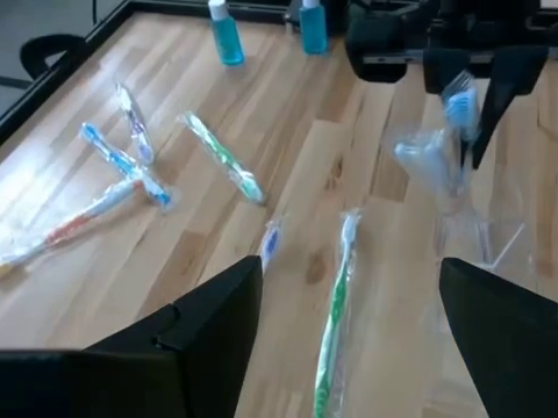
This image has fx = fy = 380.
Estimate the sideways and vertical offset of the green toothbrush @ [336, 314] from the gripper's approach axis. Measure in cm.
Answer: 0.8 centimeters right, then 14.6 centimeters down
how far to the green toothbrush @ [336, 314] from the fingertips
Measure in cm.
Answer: 24.0 centimeters
